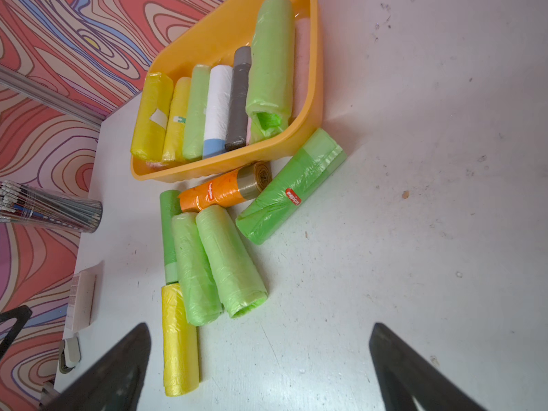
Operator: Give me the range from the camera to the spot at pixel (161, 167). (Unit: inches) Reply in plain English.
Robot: From where the picture was taken, the spot at pixel (161, 167) is about 16.1 inches away.
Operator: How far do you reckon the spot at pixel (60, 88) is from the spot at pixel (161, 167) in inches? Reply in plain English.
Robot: Taking depth into account, the spot at pixel (60, 88) and the spot at pixel (161, 167) are 21.3 inches apart.
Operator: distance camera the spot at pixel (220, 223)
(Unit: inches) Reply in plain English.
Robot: From the lens, the spot at pixel (220, 223) is about 12.3 inches away.
